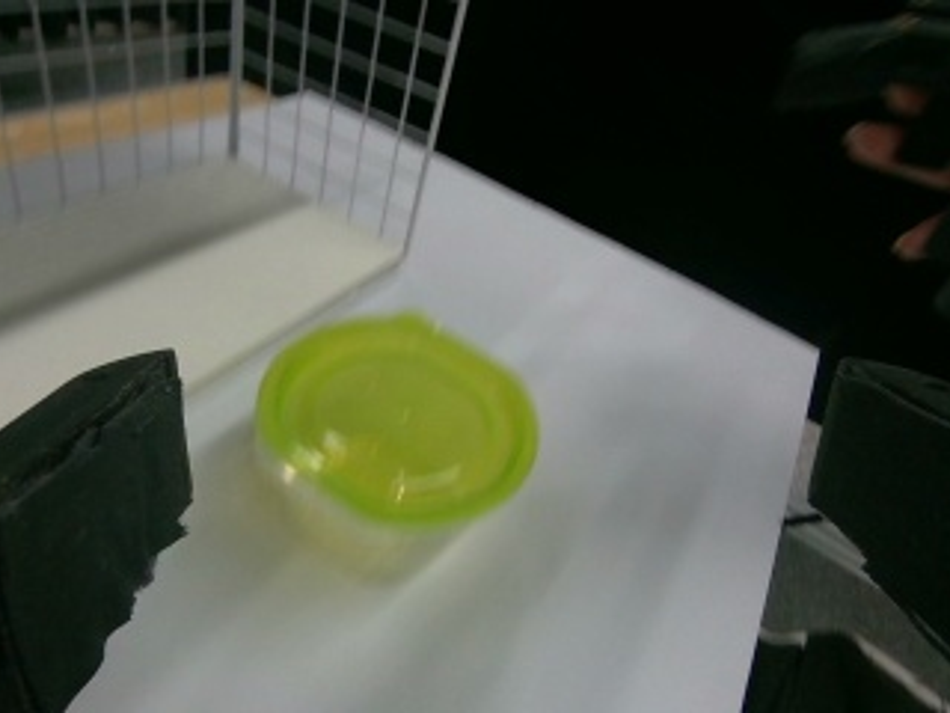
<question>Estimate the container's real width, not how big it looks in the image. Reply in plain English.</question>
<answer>10.6 cm or so.</answer>
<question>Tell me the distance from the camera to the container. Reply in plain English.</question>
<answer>The depth is 24.2 cm.</answer>
